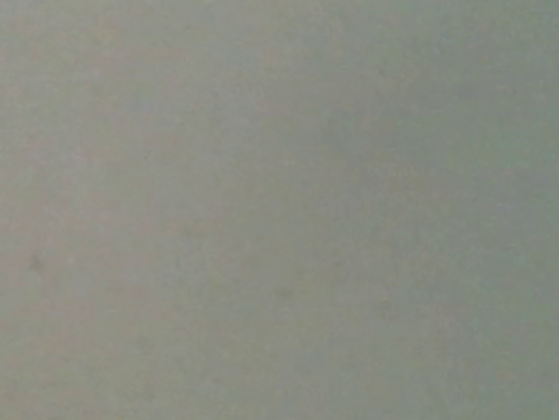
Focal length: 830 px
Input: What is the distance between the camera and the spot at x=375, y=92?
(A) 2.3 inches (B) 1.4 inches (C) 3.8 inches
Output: A
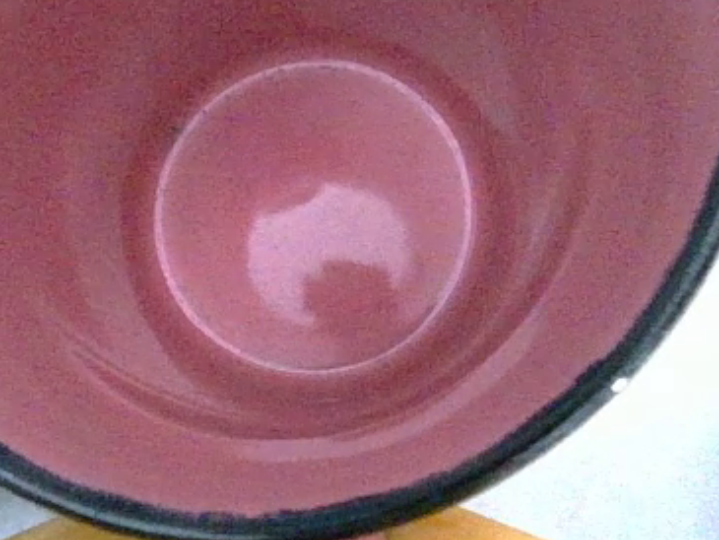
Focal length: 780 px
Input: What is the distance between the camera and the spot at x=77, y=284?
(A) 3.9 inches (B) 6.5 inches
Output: A
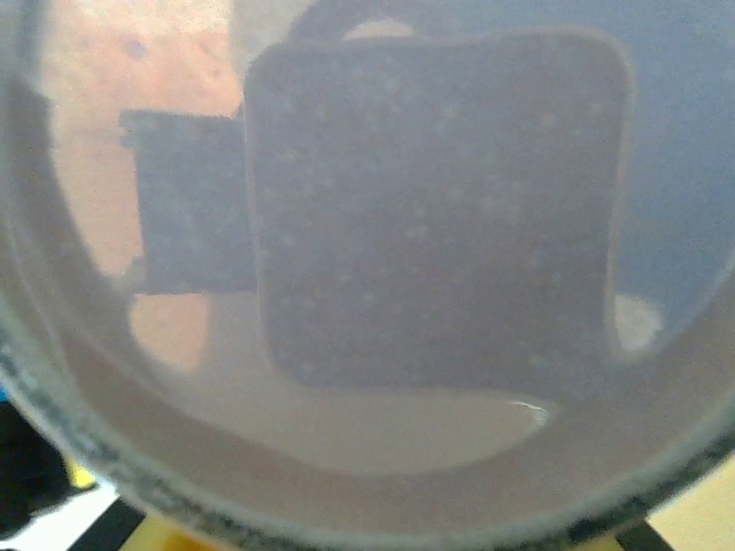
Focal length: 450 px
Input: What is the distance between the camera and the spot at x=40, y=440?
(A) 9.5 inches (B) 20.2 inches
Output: A
